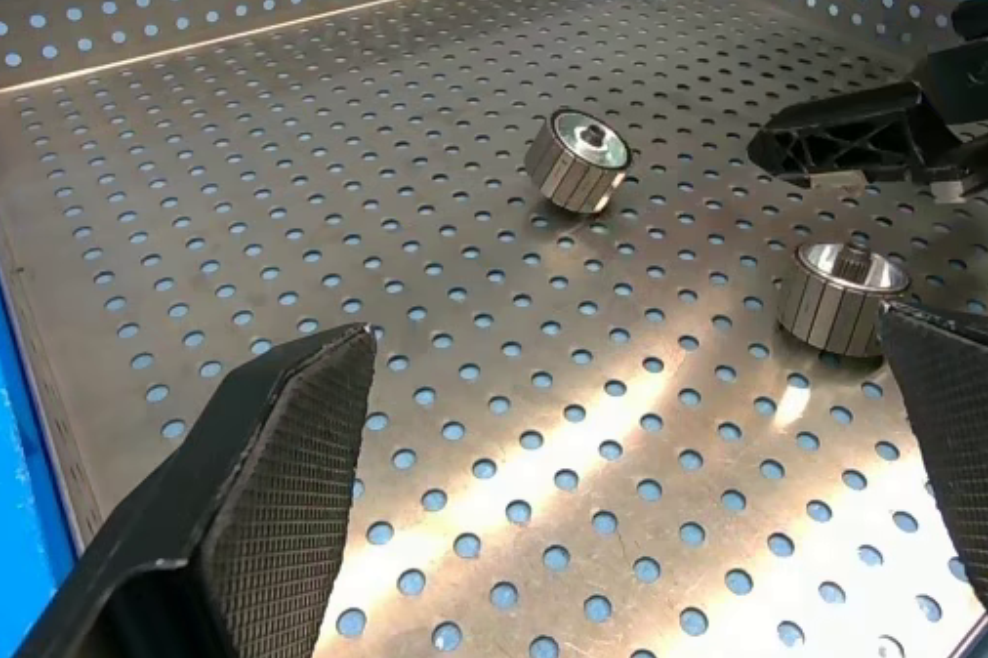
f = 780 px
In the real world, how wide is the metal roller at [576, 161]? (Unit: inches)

approx. 1.5 inches

